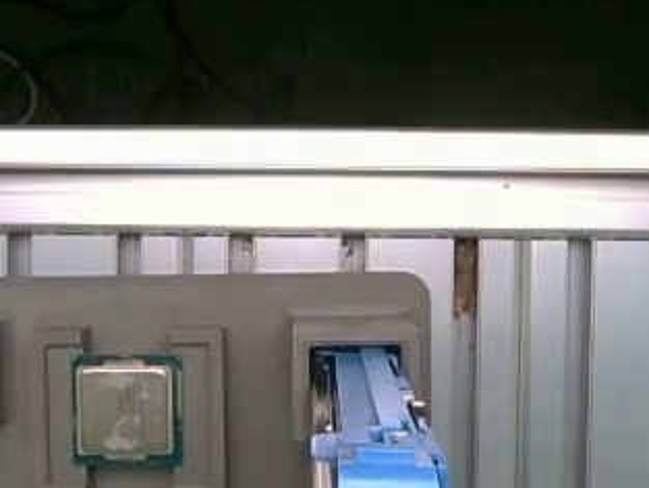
1. Let's figure out how wide the processor chip is. Answer in inches.
1.4 in
